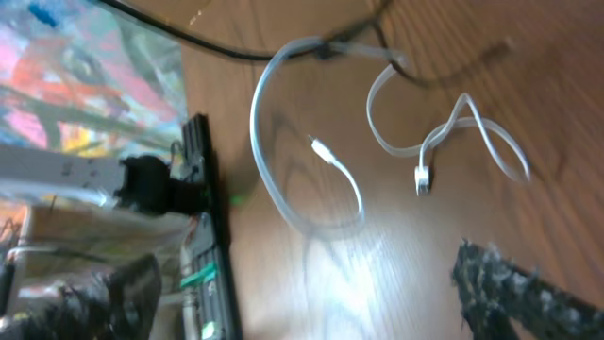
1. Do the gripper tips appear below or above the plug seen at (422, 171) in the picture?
below
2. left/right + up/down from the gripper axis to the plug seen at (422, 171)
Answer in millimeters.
141 millimeters to the right; 79 millimeters down
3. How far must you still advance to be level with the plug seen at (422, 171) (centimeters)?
25.1 centimeters
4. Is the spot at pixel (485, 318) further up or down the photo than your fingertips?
down
